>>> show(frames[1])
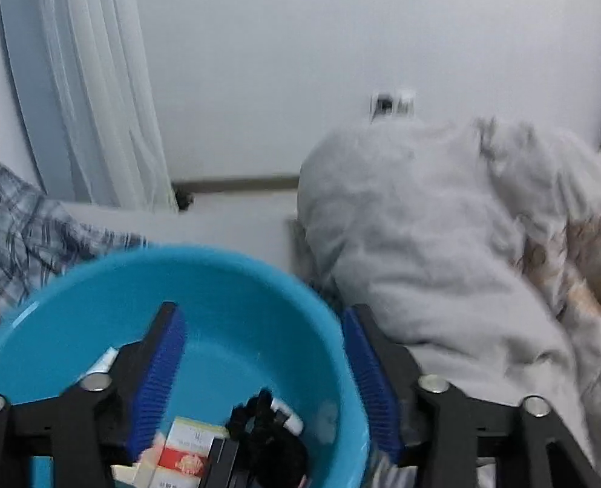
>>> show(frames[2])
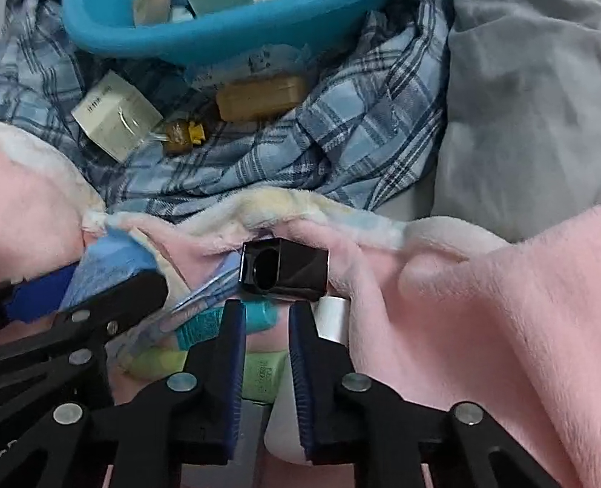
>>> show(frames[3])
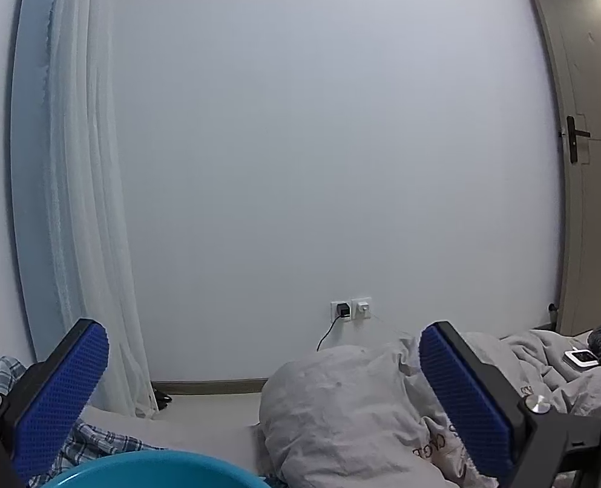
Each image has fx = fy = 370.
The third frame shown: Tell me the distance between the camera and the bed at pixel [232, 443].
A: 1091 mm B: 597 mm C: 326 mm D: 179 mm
B
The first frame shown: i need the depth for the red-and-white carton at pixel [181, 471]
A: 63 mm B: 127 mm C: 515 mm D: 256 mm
D
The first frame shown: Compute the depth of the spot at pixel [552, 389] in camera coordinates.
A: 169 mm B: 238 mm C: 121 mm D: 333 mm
B
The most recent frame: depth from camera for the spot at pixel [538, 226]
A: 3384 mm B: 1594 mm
B
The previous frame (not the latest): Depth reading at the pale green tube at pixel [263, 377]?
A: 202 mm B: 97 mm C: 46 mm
A
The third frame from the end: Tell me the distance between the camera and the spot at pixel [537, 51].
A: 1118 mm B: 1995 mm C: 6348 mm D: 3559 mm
A
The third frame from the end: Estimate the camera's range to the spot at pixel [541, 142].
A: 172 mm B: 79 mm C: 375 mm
C
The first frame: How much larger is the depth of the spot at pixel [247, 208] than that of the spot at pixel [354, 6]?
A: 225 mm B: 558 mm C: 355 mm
C
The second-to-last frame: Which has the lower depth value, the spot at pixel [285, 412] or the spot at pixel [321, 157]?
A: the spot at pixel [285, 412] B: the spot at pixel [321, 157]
A
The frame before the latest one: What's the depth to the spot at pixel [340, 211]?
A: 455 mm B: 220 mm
B
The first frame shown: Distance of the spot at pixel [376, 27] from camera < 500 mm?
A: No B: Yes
A
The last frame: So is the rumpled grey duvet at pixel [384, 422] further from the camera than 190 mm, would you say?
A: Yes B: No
A
